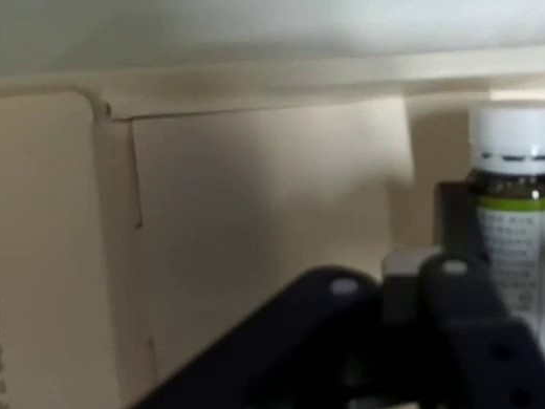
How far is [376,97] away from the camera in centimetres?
19.3

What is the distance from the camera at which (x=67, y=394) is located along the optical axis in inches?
6.71

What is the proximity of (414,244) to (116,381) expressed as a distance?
79 millimetres

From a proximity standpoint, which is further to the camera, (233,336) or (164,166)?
(164,166)

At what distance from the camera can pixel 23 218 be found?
6.62 inches

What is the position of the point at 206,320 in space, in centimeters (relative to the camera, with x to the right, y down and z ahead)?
(-1.6, 2.9, 20.0)

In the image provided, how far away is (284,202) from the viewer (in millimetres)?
197

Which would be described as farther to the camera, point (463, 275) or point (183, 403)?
point (463, 275)

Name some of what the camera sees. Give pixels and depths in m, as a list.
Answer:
- wooden tray (269, 193): 0.197 m
- small bottle (525, 246): 0.154 m

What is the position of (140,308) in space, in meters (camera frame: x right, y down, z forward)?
(-0.031, 0.025, 0.195)

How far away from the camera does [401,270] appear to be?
5.46 inches

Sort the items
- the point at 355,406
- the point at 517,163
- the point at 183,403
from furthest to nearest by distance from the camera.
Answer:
the point at 517,163
the point at 355,406
the point at 183,403

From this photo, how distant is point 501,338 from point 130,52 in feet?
0.418

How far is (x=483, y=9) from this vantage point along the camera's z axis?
0.634 ft

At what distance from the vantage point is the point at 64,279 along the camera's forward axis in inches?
6.64

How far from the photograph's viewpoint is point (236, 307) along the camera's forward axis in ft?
0.655

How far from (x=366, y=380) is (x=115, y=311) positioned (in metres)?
0.071

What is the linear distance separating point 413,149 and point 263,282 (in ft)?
0.168
